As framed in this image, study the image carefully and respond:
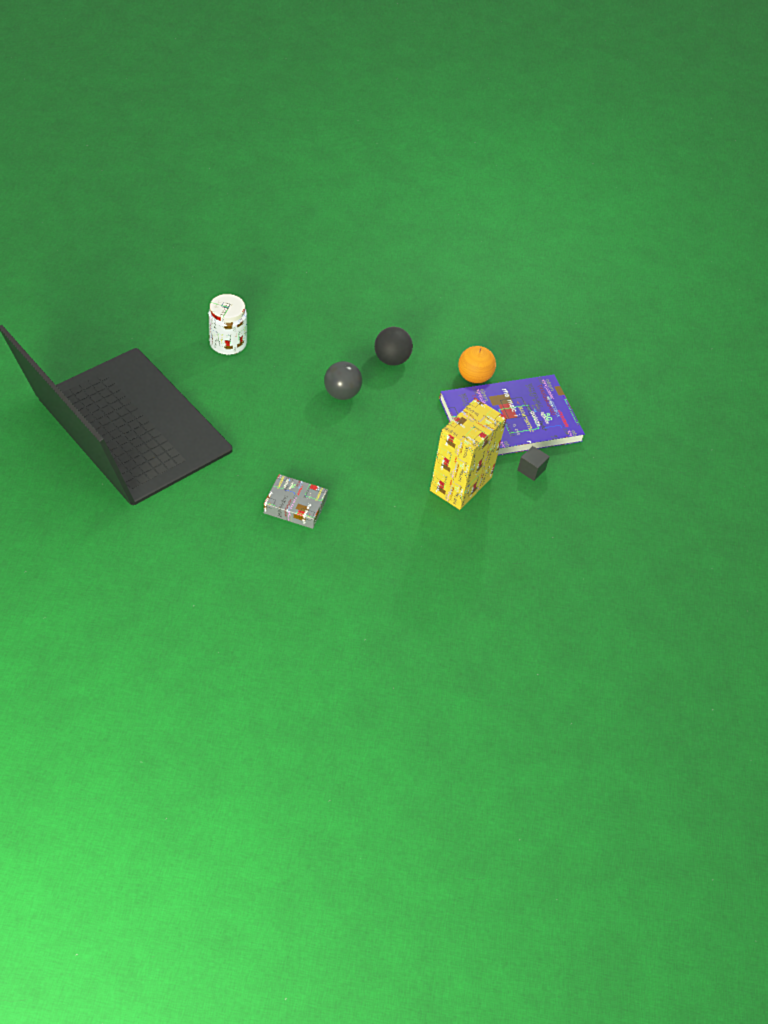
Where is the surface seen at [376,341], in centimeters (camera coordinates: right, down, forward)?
(-1.4, -32.4, 221.2)

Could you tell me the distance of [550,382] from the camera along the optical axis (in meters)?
2.23

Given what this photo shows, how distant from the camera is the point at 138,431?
81.46 inches

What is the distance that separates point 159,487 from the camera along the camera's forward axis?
2.00 meters

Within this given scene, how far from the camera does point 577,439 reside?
2.16m

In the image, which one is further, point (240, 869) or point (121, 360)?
point (121, 360)

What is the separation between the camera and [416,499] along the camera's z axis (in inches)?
80.61

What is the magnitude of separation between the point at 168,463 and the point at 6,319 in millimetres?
491

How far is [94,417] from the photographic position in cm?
208.1

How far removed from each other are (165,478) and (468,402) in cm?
58.0

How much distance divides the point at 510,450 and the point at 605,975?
929mm

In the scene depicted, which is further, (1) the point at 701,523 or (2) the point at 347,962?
(1) the point at 701,523

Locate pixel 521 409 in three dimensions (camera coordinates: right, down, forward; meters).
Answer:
(0.257, -0.192, 2.178)

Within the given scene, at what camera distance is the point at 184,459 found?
203.9 cm

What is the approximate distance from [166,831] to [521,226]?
1.53m

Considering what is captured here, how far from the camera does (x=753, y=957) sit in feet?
5.25

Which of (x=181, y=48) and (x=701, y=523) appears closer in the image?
(x=701, y=523)
